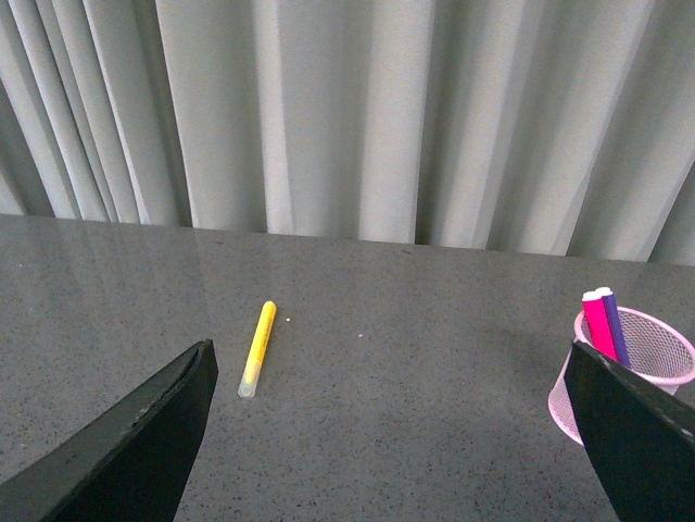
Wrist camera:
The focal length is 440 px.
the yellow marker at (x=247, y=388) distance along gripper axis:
0.22 meters.
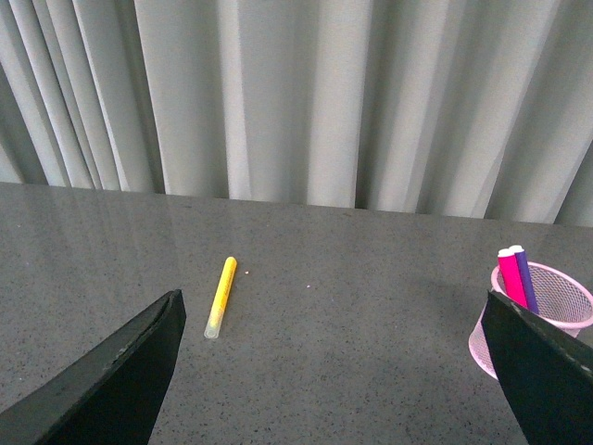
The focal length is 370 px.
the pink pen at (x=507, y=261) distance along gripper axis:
0.19 meters.
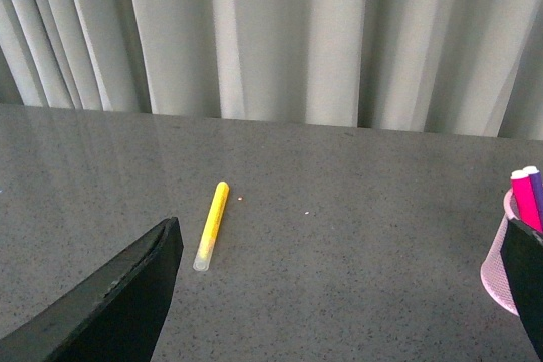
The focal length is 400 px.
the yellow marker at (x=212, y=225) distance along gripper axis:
0.27 meters.
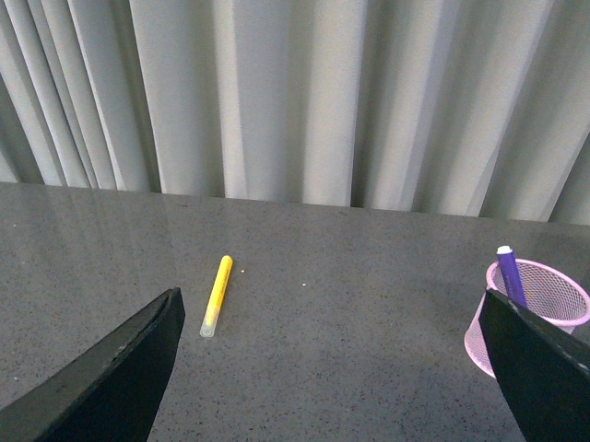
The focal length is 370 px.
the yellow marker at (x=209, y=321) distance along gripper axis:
0.23 meters.
